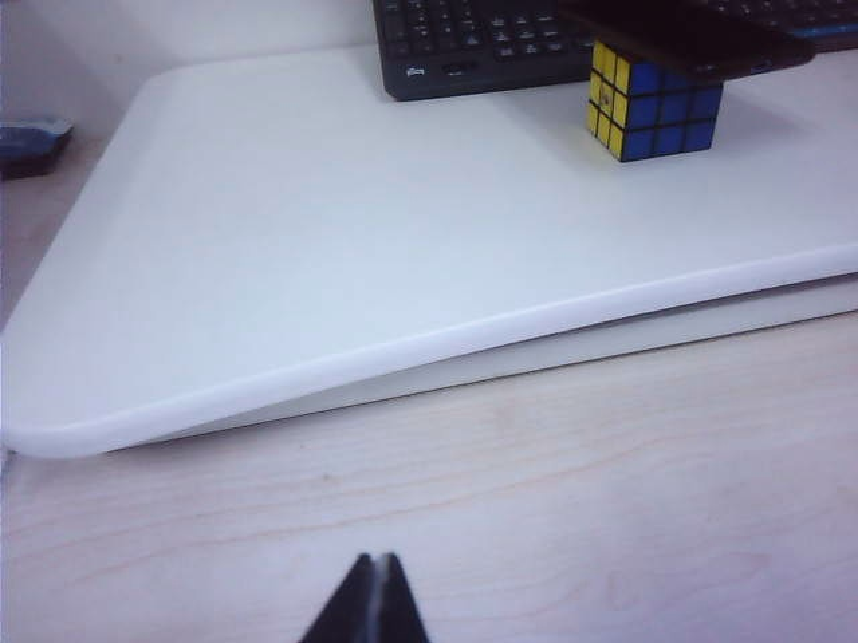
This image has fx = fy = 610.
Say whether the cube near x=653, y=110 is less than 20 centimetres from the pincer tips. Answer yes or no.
No

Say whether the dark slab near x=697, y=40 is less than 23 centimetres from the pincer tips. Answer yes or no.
No

